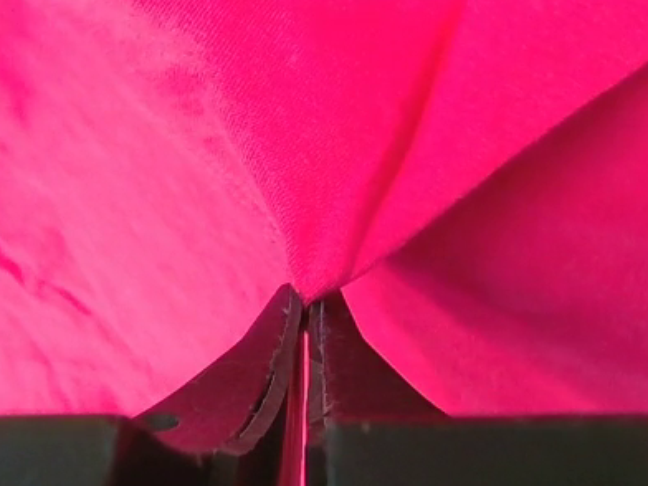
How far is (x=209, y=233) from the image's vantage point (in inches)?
7.89

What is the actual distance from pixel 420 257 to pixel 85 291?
15.6 centimetres

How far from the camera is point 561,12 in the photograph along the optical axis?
0.103 m

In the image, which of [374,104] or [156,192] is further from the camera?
[156,192]

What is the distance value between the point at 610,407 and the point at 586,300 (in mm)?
26

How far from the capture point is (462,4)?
0.110 metres

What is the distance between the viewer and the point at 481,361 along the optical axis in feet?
0.516

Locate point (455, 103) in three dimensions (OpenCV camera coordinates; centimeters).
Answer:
(2.3, -2.4, 11.1)

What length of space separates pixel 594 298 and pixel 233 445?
0.096 m

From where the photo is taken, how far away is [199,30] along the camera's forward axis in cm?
12.3

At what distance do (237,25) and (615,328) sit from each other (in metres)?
0.096

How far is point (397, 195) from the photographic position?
0.118 m

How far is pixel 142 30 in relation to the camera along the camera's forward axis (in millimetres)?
134

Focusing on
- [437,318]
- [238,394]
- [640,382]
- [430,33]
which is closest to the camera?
[238,394]

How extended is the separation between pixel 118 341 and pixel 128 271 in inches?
1.56

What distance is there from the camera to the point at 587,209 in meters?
0.125

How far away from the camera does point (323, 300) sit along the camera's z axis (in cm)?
12.8

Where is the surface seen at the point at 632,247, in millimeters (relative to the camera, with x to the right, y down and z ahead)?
(59, 1, 123)

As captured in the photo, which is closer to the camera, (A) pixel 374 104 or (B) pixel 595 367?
(A) pixel 374 104

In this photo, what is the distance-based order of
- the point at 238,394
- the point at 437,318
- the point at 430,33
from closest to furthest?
the point at 238,394 → the point at 430,33 → the point at 437,318

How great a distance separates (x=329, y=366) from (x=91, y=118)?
0.148 metres

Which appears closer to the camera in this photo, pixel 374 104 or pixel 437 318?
pixel 374 104

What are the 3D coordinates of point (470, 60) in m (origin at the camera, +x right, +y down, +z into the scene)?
(0.025, -0.031, 0.109)
